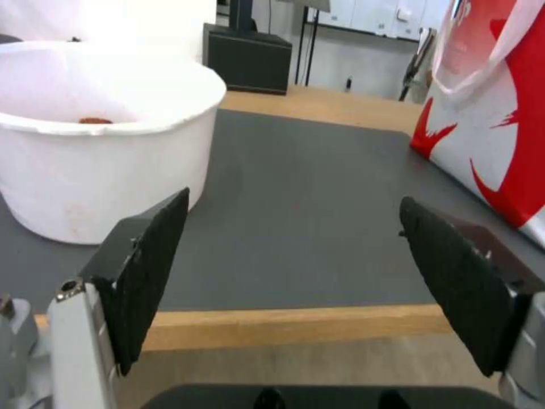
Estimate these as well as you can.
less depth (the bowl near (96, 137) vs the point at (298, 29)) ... The bowl near (96, 137).
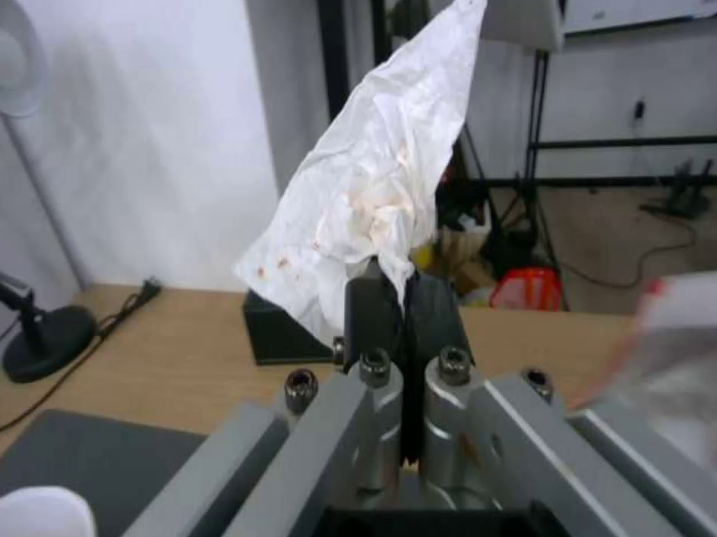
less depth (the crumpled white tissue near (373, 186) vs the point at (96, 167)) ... The crumpled white tissue near (373, 186).
